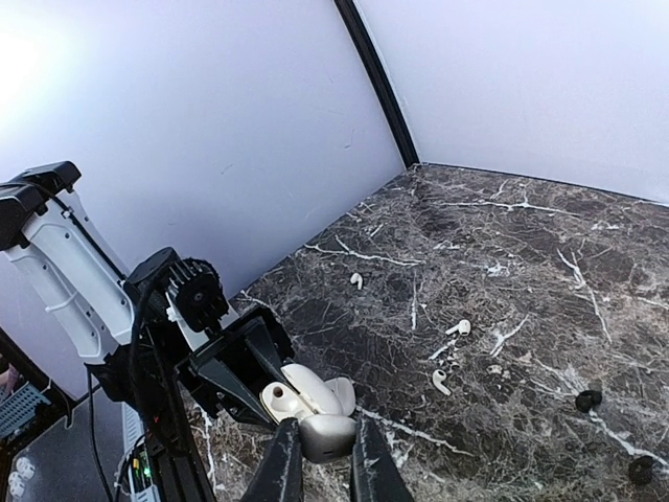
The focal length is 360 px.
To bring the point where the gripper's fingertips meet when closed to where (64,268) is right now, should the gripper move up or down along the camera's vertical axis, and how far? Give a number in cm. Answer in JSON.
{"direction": "up", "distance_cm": 3.5}

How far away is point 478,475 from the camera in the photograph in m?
0.255

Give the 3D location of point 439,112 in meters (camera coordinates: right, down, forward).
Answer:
(0.253, -0.307, 0.721)

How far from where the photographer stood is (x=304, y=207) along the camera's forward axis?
2.610 ft

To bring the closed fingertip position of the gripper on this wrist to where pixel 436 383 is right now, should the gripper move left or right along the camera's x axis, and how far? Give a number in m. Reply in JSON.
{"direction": "right", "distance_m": 0.119}

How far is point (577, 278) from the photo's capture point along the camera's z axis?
1.202 feet

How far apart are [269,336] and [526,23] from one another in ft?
1.901

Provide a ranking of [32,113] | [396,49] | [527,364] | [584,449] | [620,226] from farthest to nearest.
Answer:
[396,49], [32,113], [620,226], [527,364], [584,449]

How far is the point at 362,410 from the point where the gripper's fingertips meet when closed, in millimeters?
306

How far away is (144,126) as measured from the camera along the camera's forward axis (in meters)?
0.582

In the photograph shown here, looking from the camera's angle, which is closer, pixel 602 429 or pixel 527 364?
pixel 602 429

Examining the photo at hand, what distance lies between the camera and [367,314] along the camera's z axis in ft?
1.627

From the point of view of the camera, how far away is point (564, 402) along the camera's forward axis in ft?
0.873

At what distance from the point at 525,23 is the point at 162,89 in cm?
64.2

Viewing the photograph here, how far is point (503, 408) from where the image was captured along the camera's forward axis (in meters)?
0.296

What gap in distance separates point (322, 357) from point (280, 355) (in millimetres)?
210

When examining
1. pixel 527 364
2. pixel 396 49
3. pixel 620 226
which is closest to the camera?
pixel 527 364

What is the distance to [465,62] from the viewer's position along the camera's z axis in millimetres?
577

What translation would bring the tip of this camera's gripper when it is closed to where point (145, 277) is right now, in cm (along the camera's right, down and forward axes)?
(-16.7, -2.8, 21.3)

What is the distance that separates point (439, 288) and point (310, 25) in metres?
0.619

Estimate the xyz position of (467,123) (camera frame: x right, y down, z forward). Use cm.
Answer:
(29.8, -26.7, 67.5)

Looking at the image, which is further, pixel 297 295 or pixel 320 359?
pixel 297 295

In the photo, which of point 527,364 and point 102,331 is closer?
point 527,364

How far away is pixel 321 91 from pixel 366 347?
22.31 inches

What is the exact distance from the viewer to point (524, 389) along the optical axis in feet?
0.987

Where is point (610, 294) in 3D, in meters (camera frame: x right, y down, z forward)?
(0.334, 0.049, 0.324)

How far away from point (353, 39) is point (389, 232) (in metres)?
0.479
